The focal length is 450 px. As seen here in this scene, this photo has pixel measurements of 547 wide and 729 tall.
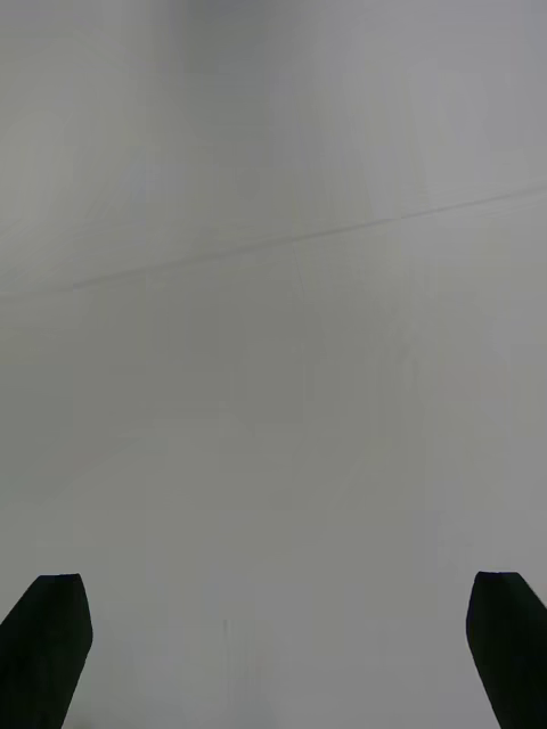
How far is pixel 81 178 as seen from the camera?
15.37 inches

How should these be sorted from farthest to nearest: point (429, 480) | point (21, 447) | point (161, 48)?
point (161, 48) → point (21, 447) → point (429, 480)

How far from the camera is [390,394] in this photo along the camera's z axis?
1.024 feet

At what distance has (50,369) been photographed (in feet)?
1.170

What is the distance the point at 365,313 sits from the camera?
32.6 cm

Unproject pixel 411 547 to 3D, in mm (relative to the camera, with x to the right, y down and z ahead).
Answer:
(94, 118, 290)

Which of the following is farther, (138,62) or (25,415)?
(138,62)

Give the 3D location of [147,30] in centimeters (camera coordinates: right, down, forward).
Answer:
(-11.2, -31.5, 41.4)

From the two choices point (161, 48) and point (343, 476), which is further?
point (161, 48)

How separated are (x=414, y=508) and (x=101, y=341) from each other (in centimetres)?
26.2

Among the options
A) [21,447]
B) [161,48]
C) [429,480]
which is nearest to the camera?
[429,480]

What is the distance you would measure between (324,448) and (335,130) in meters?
0.254

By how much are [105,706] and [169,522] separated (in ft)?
0.417

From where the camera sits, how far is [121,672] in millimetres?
302

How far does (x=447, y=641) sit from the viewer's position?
276 mm

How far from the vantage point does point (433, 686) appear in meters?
0.272

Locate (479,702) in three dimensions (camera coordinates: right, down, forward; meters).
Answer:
(0.128, 0.203, 0.267)

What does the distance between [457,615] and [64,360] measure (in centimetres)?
33.4

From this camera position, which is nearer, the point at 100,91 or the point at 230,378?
the point at 230,378

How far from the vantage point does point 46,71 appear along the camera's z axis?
423 mm

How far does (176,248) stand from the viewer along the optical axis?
361 millimetres

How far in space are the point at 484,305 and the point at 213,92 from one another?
0.951 ft

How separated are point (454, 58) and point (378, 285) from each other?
0.672 feet
